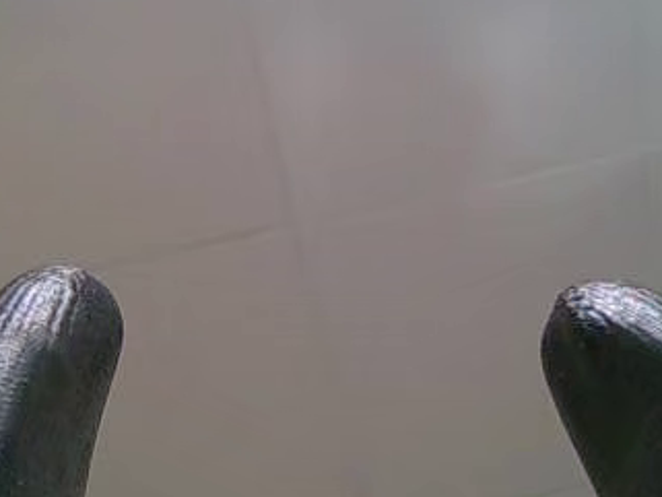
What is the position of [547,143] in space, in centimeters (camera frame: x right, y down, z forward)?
(11.2, -5.5, 44.3)

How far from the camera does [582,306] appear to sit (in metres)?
0.096

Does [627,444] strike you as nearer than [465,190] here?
Yes

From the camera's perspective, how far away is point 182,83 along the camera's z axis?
404 millimetres

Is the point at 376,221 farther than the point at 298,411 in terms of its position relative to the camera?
No

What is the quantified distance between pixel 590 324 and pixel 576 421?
12 millimetres

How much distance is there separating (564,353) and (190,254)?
0.370 m

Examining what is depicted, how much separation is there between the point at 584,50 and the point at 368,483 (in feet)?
1.009

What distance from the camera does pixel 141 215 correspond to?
1.439ft

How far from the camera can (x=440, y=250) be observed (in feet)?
1.541

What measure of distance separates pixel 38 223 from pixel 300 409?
0.195m

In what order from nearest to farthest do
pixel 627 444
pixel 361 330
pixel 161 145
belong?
1. pixel 627 444
2. pixel 161 145
3. pixel 361 330

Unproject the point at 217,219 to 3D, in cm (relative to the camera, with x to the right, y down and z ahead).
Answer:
(-6.1, -1.5, 44.5)

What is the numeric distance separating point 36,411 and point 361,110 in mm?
361

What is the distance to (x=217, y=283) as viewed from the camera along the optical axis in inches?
18.33

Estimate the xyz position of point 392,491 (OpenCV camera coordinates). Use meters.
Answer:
(0.040, 0.162, 0.567)

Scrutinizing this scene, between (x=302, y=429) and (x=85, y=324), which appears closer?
(x=85, y=324)

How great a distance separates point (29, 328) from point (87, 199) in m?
0.365

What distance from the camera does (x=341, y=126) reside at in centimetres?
42.5

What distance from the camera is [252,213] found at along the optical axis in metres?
0.445

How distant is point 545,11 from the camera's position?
0.405 m

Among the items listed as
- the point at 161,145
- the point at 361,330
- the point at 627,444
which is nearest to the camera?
the point at 627,444

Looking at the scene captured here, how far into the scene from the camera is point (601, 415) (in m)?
0.092
